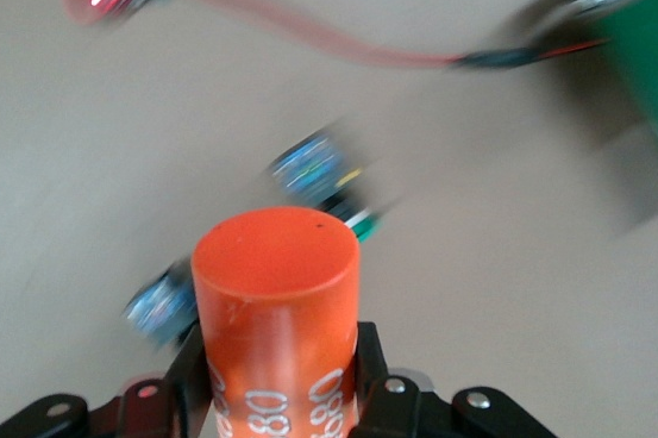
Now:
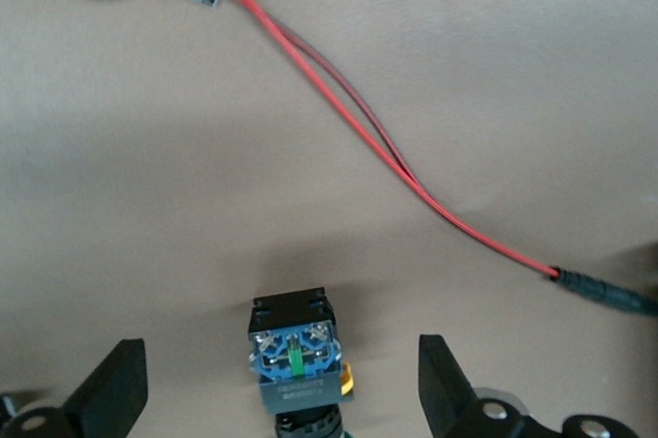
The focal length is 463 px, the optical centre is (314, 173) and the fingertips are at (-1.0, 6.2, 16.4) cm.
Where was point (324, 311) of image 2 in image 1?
[321, 135]
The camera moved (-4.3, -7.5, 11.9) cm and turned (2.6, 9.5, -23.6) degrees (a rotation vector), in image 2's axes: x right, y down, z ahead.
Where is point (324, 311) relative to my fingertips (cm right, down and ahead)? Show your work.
Same point in image 1: (321, 135)
Lens distortion: small
Corrected for the turn = (321, 135) rotated by (-2.6, -9.5, 23.6) degrees = (256, 146)
Disparity in y = 146 − 311 = -165 px
Pixels from centre = 146 − 173 = -27 px
Depth = (focal length × move down − pixels from centre × move ahead) / disparity = (463 × (-7.5) − (-27) × 11.9) / (-165) = (-3472.5 − (-321.3)) / (-165) = -3151.2 / (-165) = 19.1 cm
Right of the camera = (x − centre x) × depth / focal length = (324 − 314) × 19.1 / 463 = 0.4 cm
Down from the camera = (y − centre y) × depth / focal length = (311 − 173) × 19.1 / 463 = 5.7 cm
From the fingertips = (right, down, depth) − fingertips = (0.4, 5.7, 19.1) − (-1.0, 6.2, 16.4) = (1.4, -0.5, 2.7) cm
Would closing now pinch that exact spot? no
